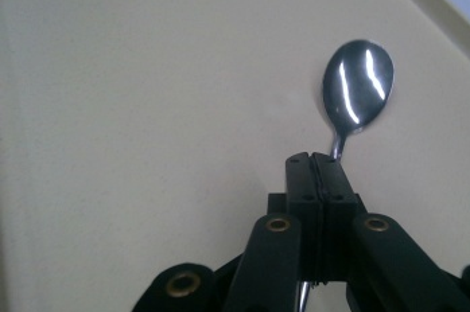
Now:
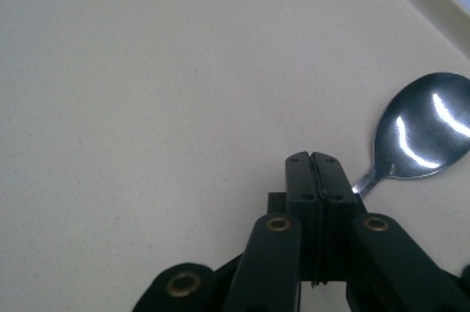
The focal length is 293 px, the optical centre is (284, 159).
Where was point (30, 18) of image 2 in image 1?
[158, 73]
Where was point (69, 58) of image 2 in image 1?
[193, 114]
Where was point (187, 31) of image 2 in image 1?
[295, 98]
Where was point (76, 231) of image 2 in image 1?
hidden
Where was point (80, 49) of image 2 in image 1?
[202, 106]
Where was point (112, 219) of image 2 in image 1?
hidden
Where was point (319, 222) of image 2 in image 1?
on the gripper
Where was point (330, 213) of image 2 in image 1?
on the gripper
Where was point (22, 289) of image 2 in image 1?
out of view
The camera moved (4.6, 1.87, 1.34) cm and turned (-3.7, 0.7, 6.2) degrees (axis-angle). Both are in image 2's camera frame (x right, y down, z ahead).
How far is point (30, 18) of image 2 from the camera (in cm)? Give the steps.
In image 1: (158, 73)
Lens distortion: small
With the camera's turn undone = (158, 73) rotated by (3.7, -0.7, -6.2) degrees = (141, 66)
Disparity in x = 141 − 30 = 111 px
Pixels from centre = 141 − 284 = -143 px
Depth = (focal length × move right − pixels from centre × move ahead) / disparity = (293 × 4.6 − (-143) × 1.34) / 111 = (1347.8 − (-191.62)) / 111 = 1539.42 / 111 = 13.9 cm
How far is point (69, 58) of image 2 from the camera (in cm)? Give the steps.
In image 1: (193, 114)
Lens distortion: small
With the camera's turn undone = (193, 114) rotated by (3.7, -0.7, -6.2) degrees = (183, 105)
Disparity in x = 183 − 69 = 114 px
Pixels from centre = 183 − 284 = -101 px
Depth = (focal length × move right − pixels from centre × move ahead) / disparity = (293 × 4.6 − (-101) × 1.34) / 114 = (1347.8 − (-135.34)) / 114 = 1483.14 / 114 = 13.0 cm
